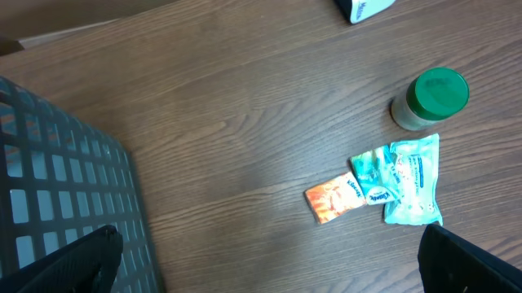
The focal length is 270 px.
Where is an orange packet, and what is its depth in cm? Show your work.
Pixel: (336, 196)
Edge pixels: (311, 208), (359, 186)
Size in the image = sqrt((359 - 311)**2 + (208 - 186)**2) = 53 px
True size ~ 7.4 cm
Depth = focal length * true size / size in the image = 270 * 7.4 / 53 = 37.7 cm
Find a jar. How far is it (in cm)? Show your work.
Pixel: (435, 98)
Edge pixels: (417, 78), (441, 120)
Size in the image = sqrt((441 - 417)**2 + (120 - 78)**2) = 48 px
True size ~ 6.2 cm
Depth = focal length * true size / size in the image = 270 * 6.2 / 48 = 34.9 cm
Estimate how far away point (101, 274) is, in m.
0.082
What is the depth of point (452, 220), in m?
0.382
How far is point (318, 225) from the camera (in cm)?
39.9
